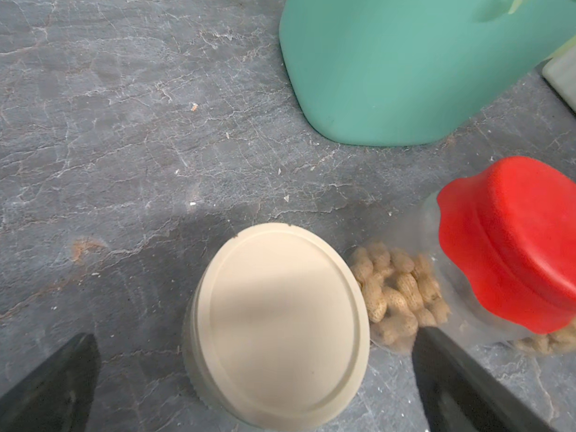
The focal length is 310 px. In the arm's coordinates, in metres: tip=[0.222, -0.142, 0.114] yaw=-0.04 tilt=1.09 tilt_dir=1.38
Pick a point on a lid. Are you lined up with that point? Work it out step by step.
Lid: at (280, 313)
Where the gripper would land if it went straight down: (229, 363)
Offset right in the image ~ 0.022 m
Offset up in the image ~ 0.018 m
Image right, in the arm's axes = (cos(yaw), sin(yaw)) = (cos(-0.04), sin(-0.04)) = (0.999, -0.040)
Image up, in the arm's axes = (-sin(yaw), cos(yaw)) = (0.040, 0.999)
Move = offset right * image right + offset up * image up = 0.022 * (0.999, -0.040) + 0.018 * (0.040, 0.999) = (0.023, 0.017) m
Target = tip + move = (0.222, -0.142) + (0.023, 0.017) = (0.245, -0.125) m
Distance to move = sqrt(0.023**2 + 0.017**2) = 0.029 m
Lined up (within 0.02 m)? 0.029 >= 0.02, so no
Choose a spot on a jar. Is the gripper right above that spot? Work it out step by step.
Jar: at (498, 264)
Where the gripper would land if it went straight down: (229, 363)
Offset right in the image ~ 0.100 m
Offset up in the image ~ 0.031 m
Image right, in the arm's axes = (cos(yaw), sin(yaw)) = (cos(-0.04), sin(-0.04)) = (0.999, -0.040)
Image up, in the arm's axes = (-sin(yaw), cos(yaw)) = (0.040, 0.999)
Move = offset right * image right + offset up * image up = 0.100 * (0.999, -0.040) + 0.031 * (0.040, 0.999) = (0.101, 0.027) m
Target = tip + move = (0.222, -0.142) + (0.101, 0.027) = (0.323, -0.115) m
Distance to move = sqrt(0.101**2 + 0.027**2) = 0.105 m
Lined up (within 0.02 m)? 0.105 >= 0.02, so no
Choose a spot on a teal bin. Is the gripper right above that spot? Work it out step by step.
Teal bin: at (405, 46)
Where the gripper would land if it went straight down: (229, 363)
Offset right in the image ~ 0.103 m
Offset up in the image ~ 0.171 m
Image right, in the arm's axes = (cos(yaw), sin(yaw)) = (cos(-0.04), sin(-0.04)) = (0.999, -0.040)
Image up, in the arm's axes = (-sin(yaw), cos(yaw)) = (0.040, 0.999)
Move = offset right * image right + offset up * image up = 0.103 * (0.999, -0.040) + 0.171 * (0.040, 0.999) = (0.110, 0.167) m
Target = tip + move = (0.222, -0.142) + (0.110, 0.167) = (0.332, 0.025) m
Distance to move = sqrt(0.110**2 + 0.167**2) = 0.200 m
Lined up (within 0.02 m)? 0.200 >= 0.02, so no
